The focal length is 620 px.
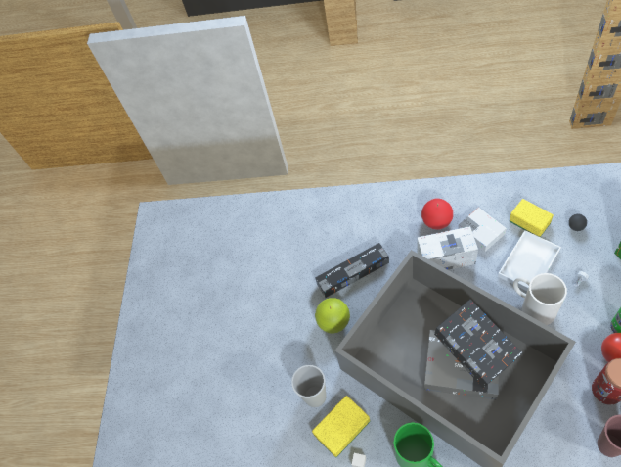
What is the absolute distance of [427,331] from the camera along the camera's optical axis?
4.767 ft

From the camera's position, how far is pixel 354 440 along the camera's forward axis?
1351 mm

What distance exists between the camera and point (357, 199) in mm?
1680

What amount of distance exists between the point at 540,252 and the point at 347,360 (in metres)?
0.567

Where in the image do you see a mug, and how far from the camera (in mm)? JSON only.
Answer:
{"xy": [546, 294], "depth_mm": 1441}

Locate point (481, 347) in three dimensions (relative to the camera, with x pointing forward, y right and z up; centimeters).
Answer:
(129.1, 35.8, -23.7)

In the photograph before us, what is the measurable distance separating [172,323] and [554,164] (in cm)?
182.6

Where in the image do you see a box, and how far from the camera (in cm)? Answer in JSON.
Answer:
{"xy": [352, 269], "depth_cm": 152.6}

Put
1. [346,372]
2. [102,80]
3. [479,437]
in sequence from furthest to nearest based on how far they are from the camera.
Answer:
1. [102,80]
2. [346,372]
3. [479,437]

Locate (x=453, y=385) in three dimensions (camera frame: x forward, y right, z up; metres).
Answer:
(1.338, 0.309, -0.328)

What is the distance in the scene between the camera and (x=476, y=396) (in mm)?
1356

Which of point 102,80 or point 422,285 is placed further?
point 102,80

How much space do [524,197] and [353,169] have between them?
4.033ft

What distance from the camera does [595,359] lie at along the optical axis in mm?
1367

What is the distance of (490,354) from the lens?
1283mm

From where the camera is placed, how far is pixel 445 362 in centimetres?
136.6

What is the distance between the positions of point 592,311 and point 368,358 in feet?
1.729

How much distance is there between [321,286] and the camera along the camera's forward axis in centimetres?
151.4

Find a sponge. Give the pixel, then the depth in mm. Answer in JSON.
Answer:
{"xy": [531, 217], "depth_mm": 1528}

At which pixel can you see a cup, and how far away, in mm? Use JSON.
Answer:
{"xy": [614, 435], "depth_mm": 1272}

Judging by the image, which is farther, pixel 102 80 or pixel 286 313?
pixel 102 80
